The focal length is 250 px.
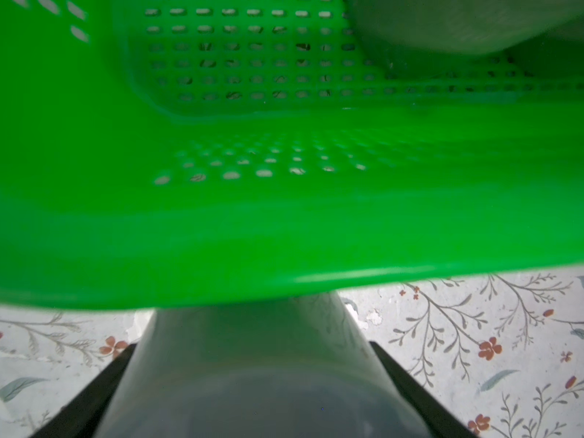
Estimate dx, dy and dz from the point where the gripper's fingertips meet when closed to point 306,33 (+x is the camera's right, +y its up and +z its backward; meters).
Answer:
(0.019, 0.131, -0.022)

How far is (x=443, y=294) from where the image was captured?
17.5 centimetres

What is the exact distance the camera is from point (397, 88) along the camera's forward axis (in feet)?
0.435

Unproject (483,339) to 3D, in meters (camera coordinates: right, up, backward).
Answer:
(0.132, -0.079, -0.193)

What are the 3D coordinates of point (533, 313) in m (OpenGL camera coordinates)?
(0.166, -0.062, -0.197)

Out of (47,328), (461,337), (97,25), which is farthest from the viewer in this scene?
(461,337)

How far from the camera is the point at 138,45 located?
99mm

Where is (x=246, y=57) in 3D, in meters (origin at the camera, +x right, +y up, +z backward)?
(-0.022, 0.071, -0.112)

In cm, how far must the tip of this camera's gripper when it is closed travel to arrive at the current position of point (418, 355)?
13.7

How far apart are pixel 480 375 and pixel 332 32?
0.775ft

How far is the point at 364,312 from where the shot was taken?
162mm

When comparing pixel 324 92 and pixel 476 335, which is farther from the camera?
pixel 476 335

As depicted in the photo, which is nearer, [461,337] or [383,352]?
[383,352]

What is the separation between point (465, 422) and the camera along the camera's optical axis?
207mm

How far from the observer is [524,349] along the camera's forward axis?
0.668ft

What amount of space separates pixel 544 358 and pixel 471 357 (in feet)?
0.200

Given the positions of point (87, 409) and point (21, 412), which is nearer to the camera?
point (87, 409)

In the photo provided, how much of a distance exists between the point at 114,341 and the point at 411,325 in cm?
18.4

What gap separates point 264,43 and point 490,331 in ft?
0.740

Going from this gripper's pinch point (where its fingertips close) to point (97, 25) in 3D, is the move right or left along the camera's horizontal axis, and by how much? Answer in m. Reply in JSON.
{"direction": "left", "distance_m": 0.065}

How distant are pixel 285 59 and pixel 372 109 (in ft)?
0.164

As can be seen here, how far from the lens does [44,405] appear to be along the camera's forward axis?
0.126 metres

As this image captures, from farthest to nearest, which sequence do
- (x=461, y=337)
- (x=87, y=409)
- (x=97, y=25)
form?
1. (x=461, y=337)
2. (x=97, y=25)
3. (x=87, y=409)

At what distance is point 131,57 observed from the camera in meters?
0.099

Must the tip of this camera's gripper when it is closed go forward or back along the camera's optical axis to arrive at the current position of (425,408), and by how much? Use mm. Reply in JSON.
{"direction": "back", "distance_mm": 26}

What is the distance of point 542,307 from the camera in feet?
0.650

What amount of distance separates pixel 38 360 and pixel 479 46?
25.1cm
